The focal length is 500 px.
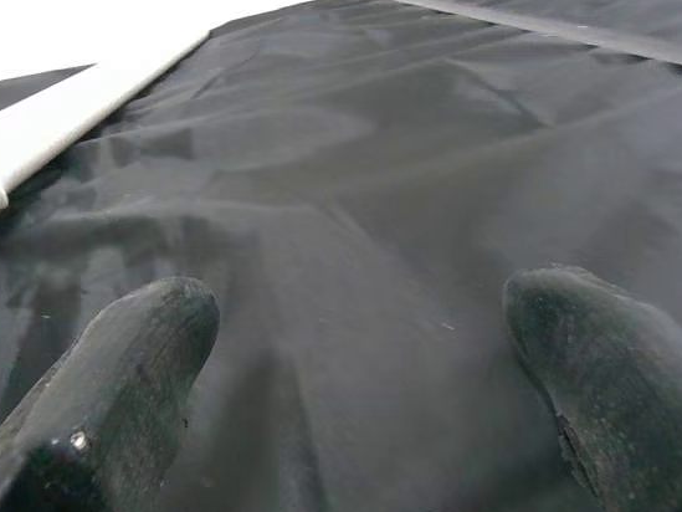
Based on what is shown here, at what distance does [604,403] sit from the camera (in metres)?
0.07

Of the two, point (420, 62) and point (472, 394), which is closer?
point (472, 394)

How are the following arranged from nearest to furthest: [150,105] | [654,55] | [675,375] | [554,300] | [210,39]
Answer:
[675,375]
[554,300]
[654,55]
[150,105]
[210,39]

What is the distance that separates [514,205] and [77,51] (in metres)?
0.54

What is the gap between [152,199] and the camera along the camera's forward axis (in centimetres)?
21.2

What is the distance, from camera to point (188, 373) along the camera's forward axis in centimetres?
8.4

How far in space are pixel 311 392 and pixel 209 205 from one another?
10.1 centimetres

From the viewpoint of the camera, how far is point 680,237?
12.8 centimetres

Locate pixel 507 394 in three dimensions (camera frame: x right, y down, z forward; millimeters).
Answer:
(33, 28, 101)

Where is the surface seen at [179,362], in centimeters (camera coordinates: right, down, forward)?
(-2.6, 1.7, 7.9)

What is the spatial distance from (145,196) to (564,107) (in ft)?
0.59

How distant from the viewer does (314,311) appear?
13.2cm

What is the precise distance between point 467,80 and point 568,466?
19.3 cm

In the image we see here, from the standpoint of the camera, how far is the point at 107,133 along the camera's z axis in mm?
308

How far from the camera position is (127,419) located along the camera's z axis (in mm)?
64

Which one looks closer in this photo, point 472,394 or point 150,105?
point 472,394

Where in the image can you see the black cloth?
(418,137)

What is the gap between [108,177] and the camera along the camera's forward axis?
25.1 centimetres
